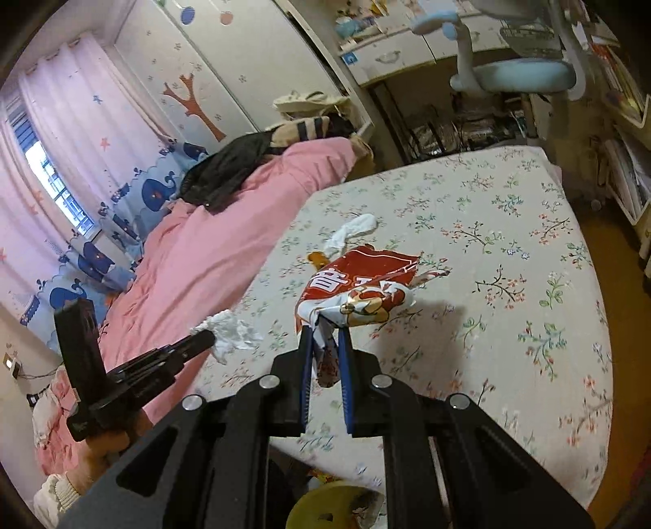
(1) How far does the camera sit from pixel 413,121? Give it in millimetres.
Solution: 1303
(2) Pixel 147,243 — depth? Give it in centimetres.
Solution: 118.2
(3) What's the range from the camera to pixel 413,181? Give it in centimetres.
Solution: 39.8
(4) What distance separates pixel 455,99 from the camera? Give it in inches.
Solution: 42.2
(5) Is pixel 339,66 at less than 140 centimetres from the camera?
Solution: Yes
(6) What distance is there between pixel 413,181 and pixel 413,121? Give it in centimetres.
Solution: 127.1
